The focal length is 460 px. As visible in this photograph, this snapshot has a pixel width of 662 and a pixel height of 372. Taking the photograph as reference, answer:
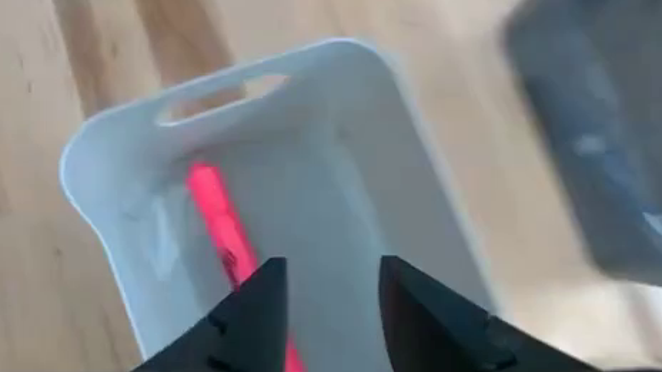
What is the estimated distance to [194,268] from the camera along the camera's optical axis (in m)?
0.237

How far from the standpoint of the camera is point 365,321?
0.250 metres

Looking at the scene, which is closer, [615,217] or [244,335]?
[244,335]

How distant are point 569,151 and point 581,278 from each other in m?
0.076

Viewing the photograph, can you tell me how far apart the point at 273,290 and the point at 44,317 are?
7.74 inches

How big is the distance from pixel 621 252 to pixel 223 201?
22.3 centimetres

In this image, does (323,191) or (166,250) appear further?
(323,191)

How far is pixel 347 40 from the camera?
18.8cm

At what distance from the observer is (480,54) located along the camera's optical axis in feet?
0.984

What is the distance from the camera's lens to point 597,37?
31.8 centimetres

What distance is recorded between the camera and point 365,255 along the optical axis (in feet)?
0.843

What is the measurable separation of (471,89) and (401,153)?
0.361 feet

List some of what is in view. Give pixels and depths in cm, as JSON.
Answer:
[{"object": "pink marker", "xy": [236, 255], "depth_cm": 22.9}]

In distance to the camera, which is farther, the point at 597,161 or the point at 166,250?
the point at 597,161

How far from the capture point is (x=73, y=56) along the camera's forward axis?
9.74 inches

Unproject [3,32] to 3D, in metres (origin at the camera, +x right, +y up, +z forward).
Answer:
(-0.182, 0.086, 0.242)

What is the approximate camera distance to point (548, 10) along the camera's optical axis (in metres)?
0.263

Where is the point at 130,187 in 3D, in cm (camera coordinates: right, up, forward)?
(-10.1, -0.1, 22.5)
